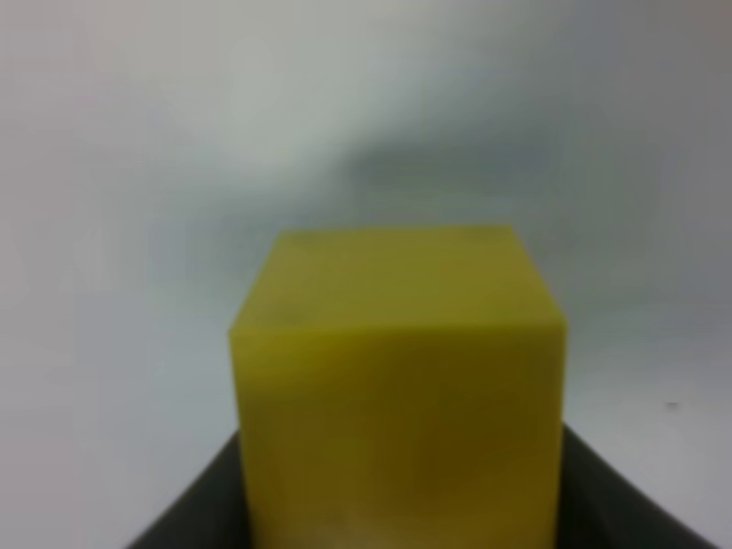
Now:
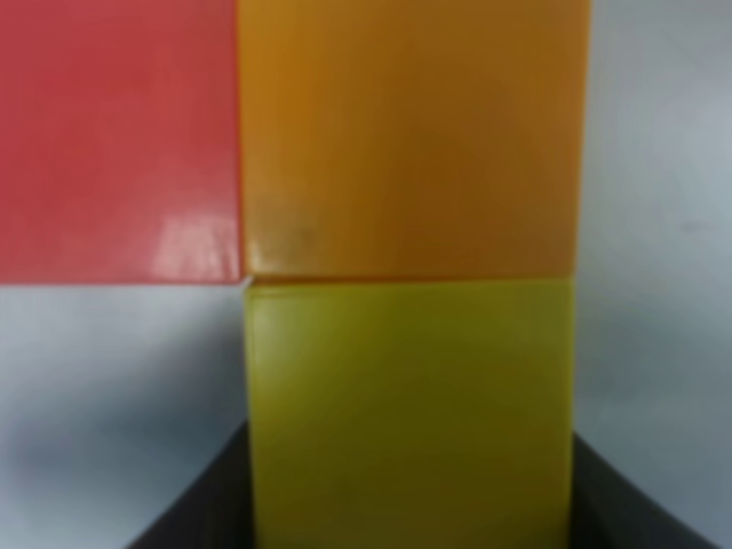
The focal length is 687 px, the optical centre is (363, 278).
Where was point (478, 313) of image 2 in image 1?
out of view
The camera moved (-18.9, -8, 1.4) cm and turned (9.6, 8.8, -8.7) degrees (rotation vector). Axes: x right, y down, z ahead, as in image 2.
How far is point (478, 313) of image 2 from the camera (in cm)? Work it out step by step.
Match in image 1: out of view, so can't triangulate
Depth ≈ 8.7 cm
